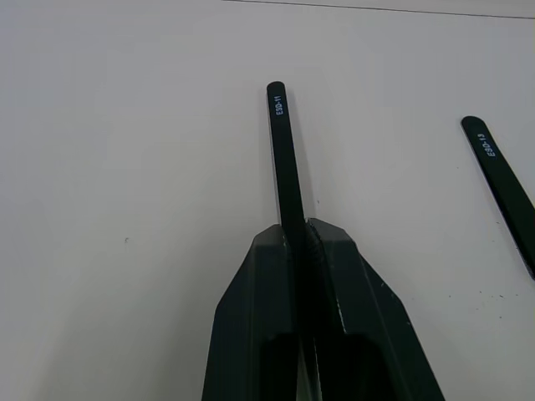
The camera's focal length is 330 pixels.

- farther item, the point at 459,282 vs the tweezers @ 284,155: the tweezers @ 284,155
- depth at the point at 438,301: 9.3 cm
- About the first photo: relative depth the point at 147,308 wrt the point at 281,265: 2.3 cm
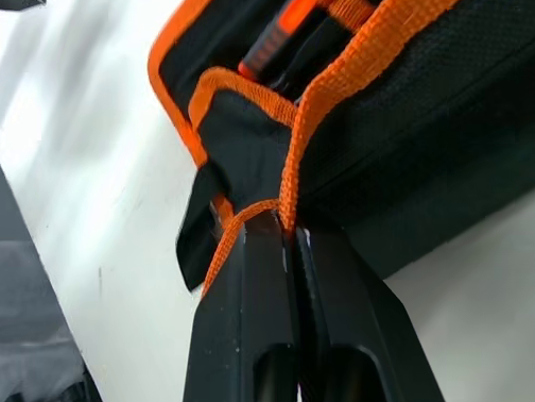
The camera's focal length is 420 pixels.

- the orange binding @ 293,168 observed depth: 8.4 cm
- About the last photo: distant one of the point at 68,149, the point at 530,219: the point at 68,149
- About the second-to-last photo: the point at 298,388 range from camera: 7.8 cm
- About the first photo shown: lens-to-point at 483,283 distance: 9.6 cm
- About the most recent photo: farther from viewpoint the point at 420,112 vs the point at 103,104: the point at 103,104
